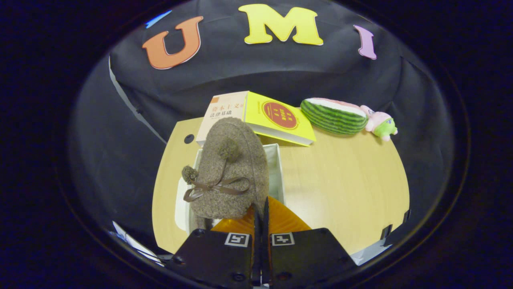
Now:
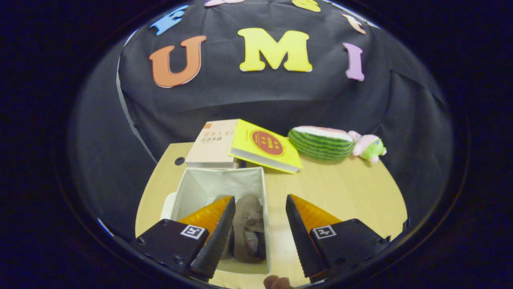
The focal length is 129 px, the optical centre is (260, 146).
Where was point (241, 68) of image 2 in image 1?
[246, 41]
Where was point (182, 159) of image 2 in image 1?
[191, 136]
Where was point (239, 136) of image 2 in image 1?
[251, 109]
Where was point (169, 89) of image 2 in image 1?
[169, 70]
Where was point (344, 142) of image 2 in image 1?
[358, 117]
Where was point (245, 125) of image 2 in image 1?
[255, 96]
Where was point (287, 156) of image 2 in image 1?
[301, 128]
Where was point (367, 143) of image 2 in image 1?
[379, 121]
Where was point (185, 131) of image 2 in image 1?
[192, 108]
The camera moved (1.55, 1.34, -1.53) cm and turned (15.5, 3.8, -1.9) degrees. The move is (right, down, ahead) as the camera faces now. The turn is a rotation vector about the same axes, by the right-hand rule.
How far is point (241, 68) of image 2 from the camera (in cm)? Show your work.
Same point in image 1: (246, 41)
Lens distortion: too large to triangulate
Depth ≈ 48.0 cm
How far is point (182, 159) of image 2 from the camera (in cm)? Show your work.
Same point in image 1: (191, 136)
Lens distortion: too large to triangulate
Depth ≈ 50.9 cm
